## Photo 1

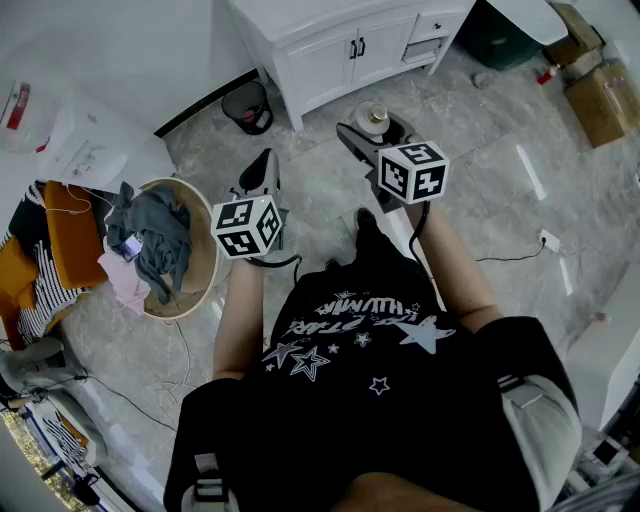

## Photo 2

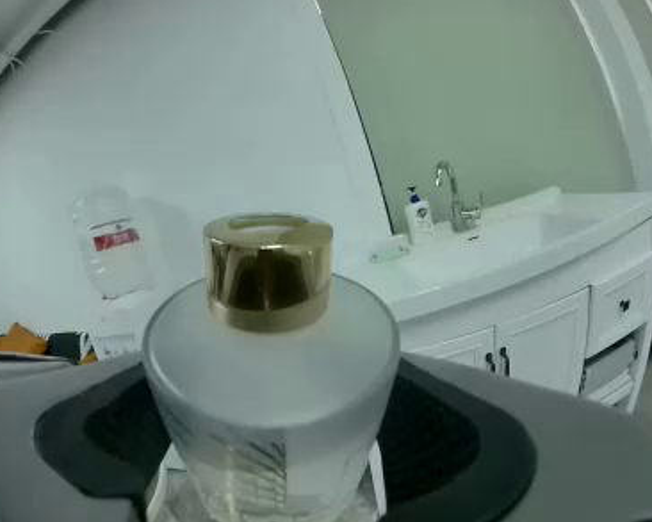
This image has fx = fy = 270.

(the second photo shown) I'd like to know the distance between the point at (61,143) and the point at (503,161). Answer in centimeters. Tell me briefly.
Taking depth into account, the point at (61,143) and the point at (503,161) are 235.0 centimeters apart.
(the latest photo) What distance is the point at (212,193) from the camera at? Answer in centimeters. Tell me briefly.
Looking through the camera, the point at (212,193) is about 102.8 centimeters away.
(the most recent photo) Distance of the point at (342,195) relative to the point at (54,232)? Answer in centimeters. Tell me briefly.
The distance from the point at (54,232) to the point at (342,195) is 170.9 centimeters.
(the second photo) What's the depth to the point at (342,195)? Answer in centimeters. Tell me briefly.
The point at (342,195) is at a depth of 101.2 centimeters.
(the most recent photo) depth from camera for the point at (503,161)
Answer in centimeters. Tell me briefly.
The distance from the camera to the point at (503,161) is 109.7 centimeters.
